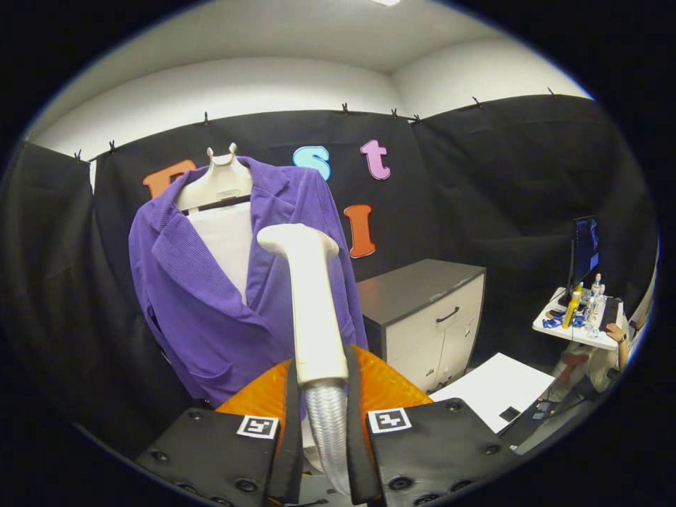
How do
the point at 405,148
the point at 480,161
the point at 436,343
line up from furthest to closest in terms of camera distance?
the point at 405,148
the point at 480,161
the point at 436,343

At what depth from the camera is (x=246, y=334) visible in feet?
1.24

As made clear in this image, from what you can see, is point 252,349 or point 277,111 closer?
point 252,349

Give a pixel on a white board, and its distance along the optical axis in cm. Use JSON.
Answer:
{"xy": [493, 389], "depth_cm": 65.5}

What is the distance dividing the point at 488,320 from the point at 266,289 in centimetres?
157.1

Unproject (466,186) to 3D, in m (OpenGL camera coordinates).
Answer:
(0.870, 0.519, -1.323)

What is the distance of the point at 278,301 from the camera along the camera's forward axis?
415 mm

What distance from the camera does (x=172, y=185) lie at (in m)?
0.35

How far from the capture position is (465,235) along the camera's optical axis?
1.41 metres

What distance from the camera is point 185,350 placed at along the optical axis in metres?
0.33

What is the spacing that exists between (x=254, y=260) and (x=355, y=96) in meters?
1.76

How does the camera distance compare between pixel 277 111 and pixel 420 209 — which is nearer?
pixel 277 111

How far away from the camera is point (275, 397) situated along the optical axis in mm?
80

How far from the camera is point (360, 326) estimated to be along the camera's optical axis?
1.823ft

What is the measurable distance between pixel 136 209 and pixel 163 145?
0.41 m

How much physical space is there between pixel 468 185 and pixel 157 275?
65.27 inches

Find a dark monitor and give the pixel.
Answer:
(585, 250)

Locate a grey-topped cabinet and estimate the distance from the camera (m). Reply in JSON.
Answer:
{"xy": [430, 317], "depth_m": 0.627}

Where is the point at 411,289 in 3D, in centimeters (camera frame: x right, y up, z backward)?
(24.1, -13.3, -71.8)

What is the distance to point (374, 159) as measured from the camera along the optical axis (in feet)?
4.38

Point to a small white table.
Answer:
[574, 332]
